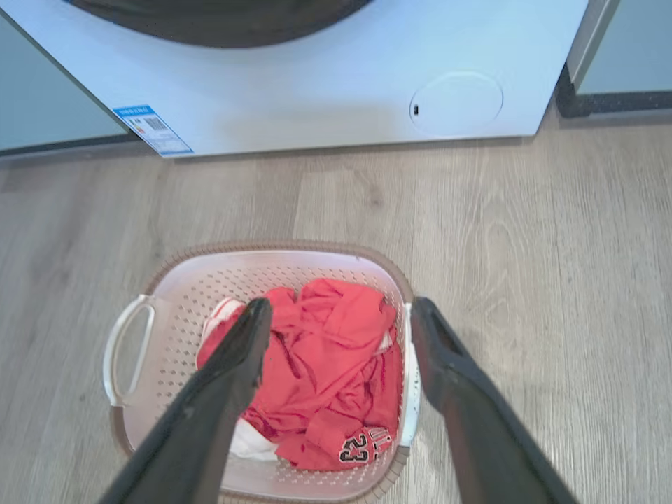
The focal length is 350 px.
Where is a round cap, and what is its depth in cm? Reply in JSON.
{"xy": [457, 103], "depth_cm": 42.5}
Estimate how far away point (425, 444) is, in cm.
39.8
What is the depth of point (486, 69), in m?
0.374
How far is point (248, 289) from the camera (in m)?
0.443
